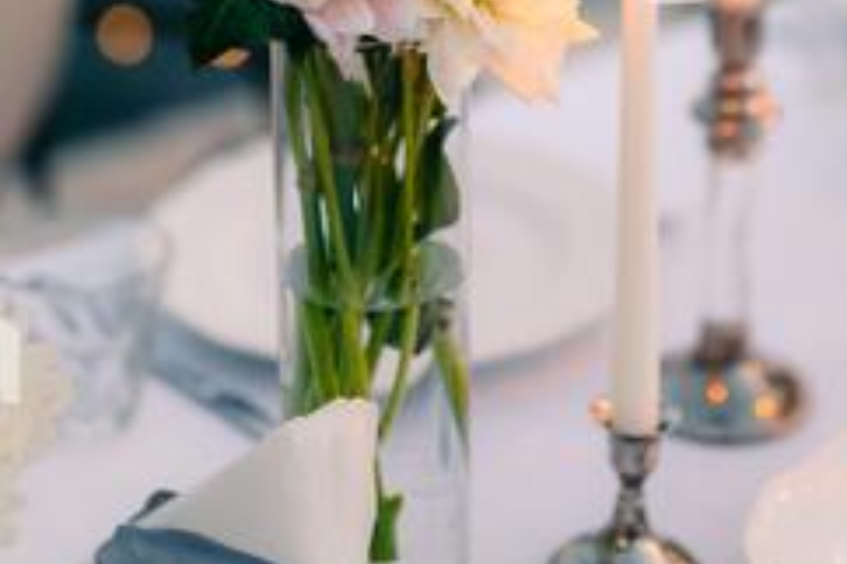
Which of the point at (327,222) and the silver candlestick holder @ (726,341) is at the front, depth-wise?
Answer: point at (327,222)
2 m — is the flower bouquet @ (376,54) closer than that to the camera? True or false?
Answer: True
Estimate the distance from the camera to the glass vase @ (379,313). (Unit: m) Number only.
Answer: 1.31
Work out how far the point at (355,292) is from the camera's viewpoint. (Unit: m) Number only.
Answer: 1.31
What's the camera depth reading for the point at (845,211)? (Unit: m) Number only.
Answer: 1.75
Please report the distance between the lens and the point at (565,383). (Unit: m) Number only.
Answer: 1.55
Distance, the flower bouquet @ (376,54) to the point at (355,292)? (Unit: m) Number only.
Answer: 0.09
